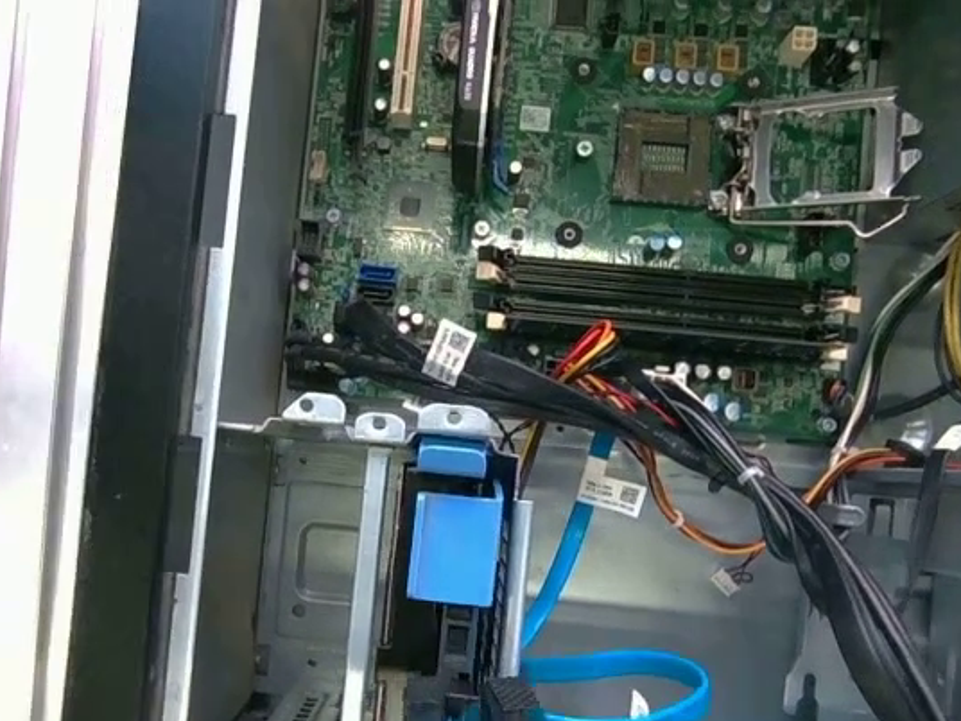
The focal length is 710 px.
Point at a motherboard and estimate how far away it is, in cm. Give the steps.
Pixel: (526, 164)
Endpoints: (306, 174), (838, 220)
Size in pixels = sqrt((838 - 306)^2 + (220 - 174)^2) = 534 px
Physical size: about 23.4 cm
Distance from the camera = focal length * physical size / size in pixels = 710 * 23.4 / 534 = 31.1 cm
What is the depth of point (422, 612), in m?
0.179
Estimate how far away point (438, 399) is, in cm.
25.4
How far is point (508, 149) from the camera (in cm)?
31.9
